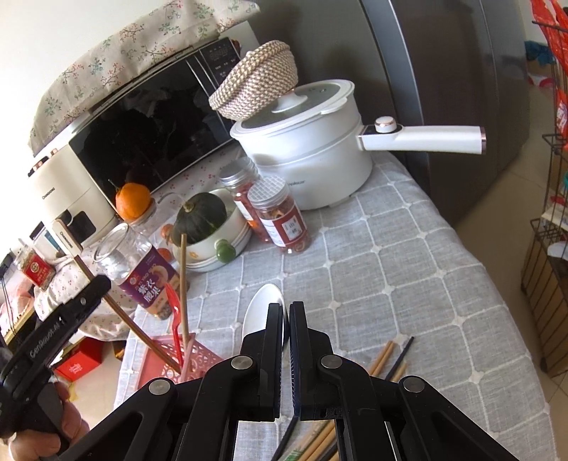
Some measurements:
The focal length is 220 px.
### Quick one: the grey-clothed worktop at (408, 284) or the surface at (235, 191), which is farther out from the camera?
Looks like the surface at (235, 191).

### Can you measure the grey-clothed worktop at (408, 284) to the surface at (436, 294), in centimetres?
My estimate is 4.0 centimetres.

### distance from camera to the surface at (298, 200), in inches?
Roughly 18.0 inches.

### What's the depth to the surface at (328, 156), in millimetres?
Maybe 396 millimetres.

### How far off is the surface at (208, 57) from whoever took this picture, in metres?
The surface at (208, 57) sits about 0.481 metres away.

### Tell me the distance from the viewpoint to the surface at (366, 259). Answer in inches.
Roughly 14.3 inches.

